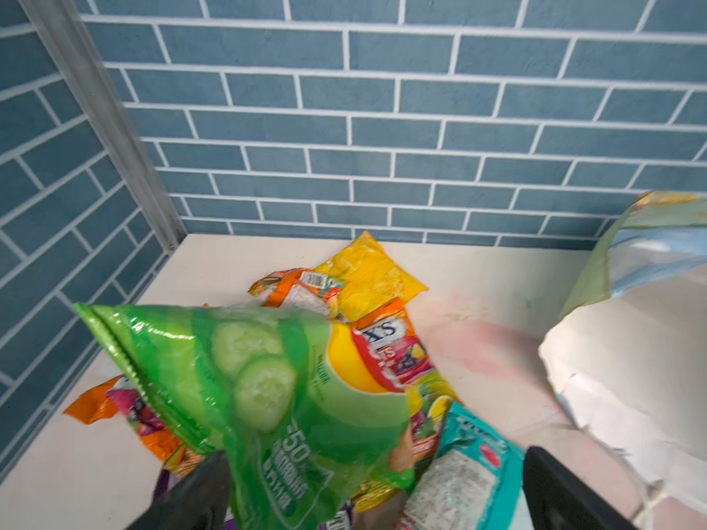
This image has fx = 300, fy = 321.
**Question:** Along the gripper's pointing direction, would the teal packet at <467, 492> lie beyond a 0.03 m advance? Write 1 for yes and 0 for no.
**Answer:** 1

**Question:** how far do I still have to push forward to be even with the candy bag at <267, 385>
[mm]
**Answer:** 58

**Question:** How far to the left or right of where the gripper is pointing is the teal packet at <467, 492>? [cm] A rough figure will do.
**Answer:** right 7

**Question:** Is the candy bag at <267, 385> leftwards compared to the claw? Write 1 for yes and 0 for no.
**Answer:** 1

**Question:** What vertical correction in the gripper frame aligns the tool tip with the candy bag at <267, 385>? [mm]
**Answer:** down 24

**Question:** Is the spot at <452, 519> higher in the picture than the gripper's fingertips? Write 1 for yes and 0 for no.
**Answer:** 0

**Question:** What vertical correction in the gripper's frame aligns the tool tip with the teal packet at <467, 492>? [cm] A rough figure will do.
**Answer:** down 13

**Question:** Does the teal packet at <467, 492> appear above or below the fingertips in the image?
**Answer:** below

